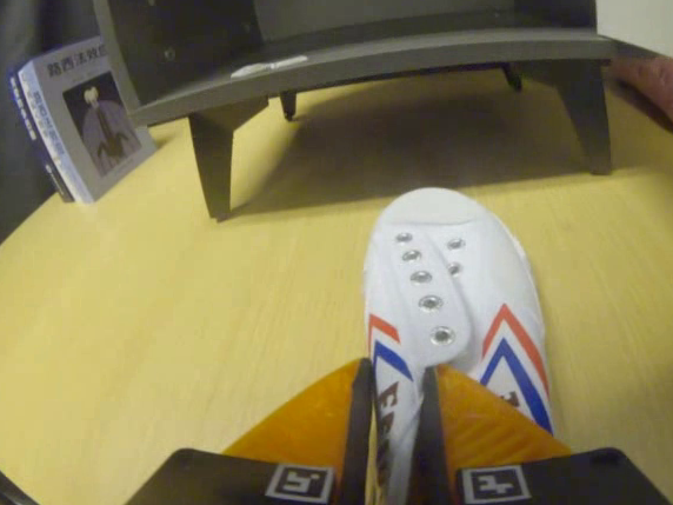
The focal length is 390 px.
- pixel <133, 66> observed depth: 219 mm
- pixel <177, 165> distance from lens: 482 mm
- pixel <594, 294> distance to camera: 179 mm
